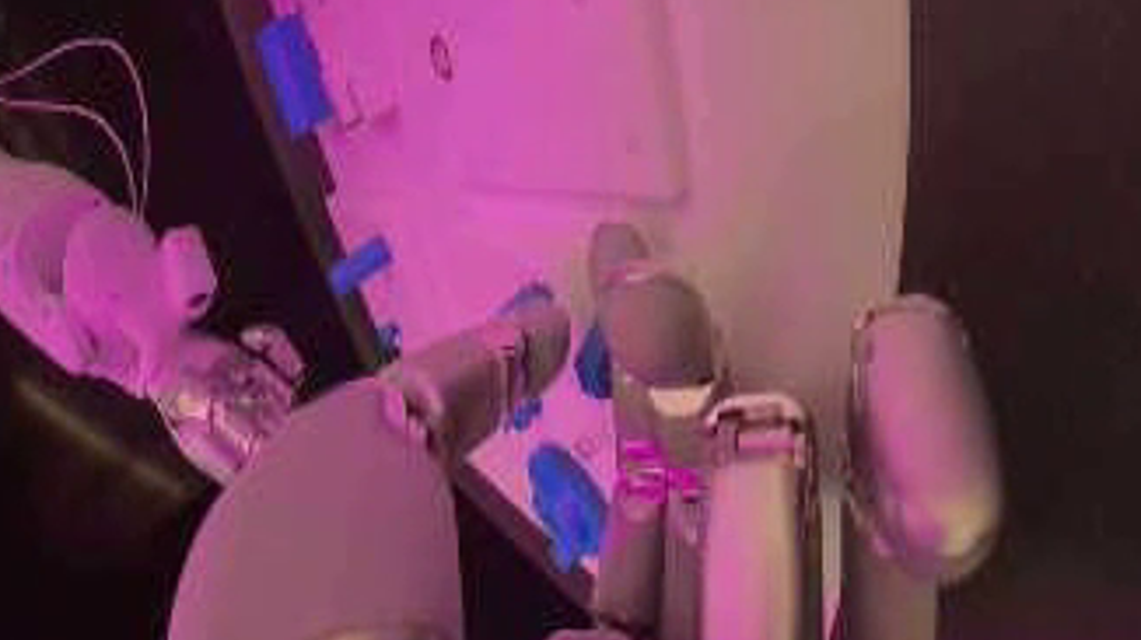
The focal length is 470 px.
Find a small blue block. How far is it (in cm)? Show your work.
Pixel: (288, 50)
Opposite edges: (276, 19), (313, 129)
Span in pixels = sqrt((313 - 276)**2 + (129 - 19)**2) = 116 px
Real span ~ 6.0 cm
Depth = focal length * real span / span in pixels = 470 * 6.0 / 116 = 24.3 cm
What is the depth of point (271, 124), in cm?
52.0
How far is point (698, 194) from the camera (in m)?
0.11
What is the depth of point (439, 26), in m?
0.14
